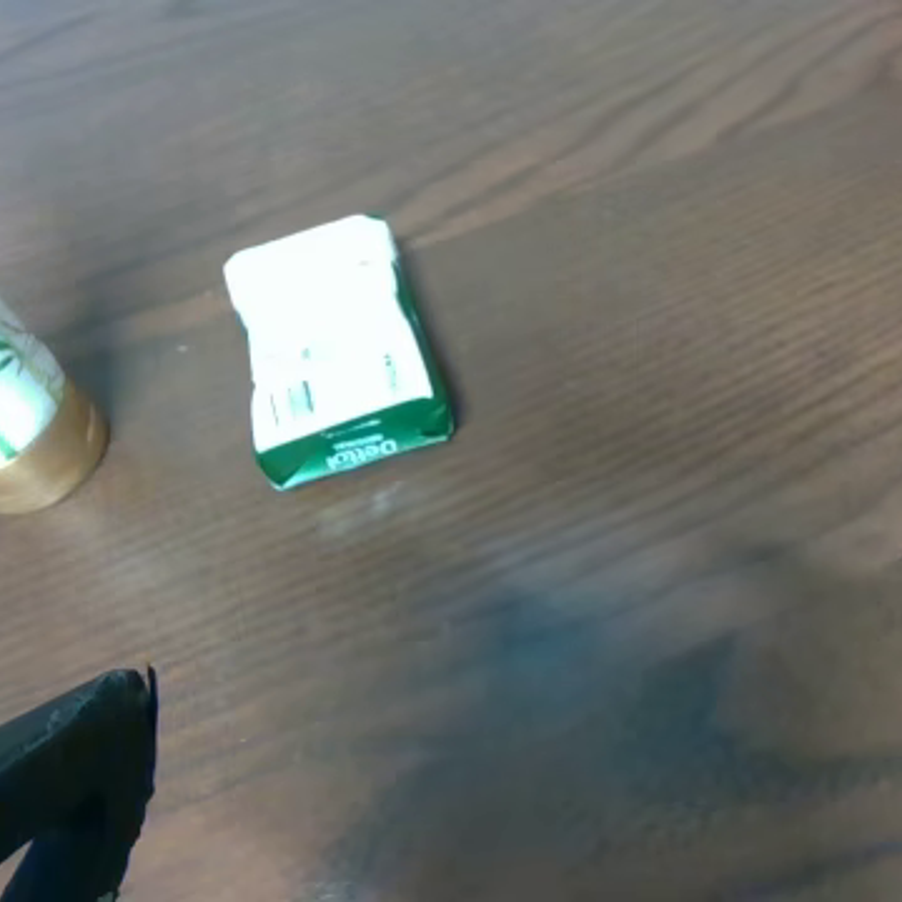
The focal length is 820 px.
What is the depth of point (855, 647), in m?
0.20
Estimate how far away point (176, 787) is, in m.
0.20
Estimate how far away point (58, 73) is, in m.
0.42
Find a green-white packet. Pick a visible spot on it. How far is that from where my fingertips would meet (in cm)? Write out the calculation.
Where the fingertips would meet: at (547, 746), depth ≈ 9.5 cm
Green-white packet: at (347, 402), depth ≈ 23.4 cm
Ahead = object depth − fingertip depth = 23.4 − 9.5 = 13.9 cm
Right of the fingertips ≈ -5.8 cm
Down from the fingertips ≈ -4.8 cm
Straight-line distance = √(ahead² + right² + down²) = √(13.9² + (-5.8)² + (-4.8)²) = 15.8 cm
